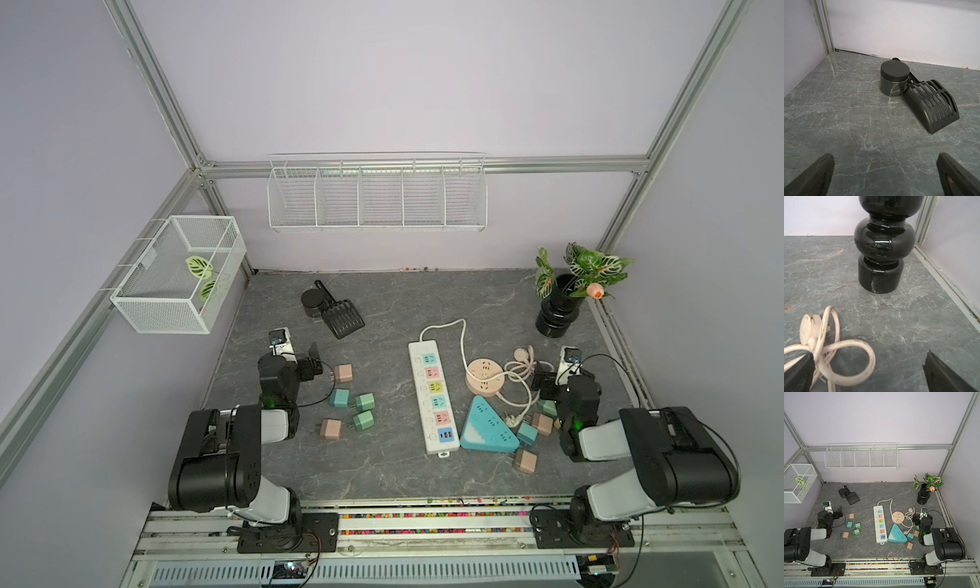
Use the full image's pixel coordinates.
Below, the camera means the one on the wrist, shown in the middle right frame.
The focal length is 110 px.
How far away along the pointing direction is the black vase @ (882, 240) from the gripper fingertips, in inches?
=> 4.7 inches along the approach axis.
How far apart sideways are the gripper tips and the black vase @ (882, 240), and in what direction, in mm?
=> From here, 20 millimetres right.
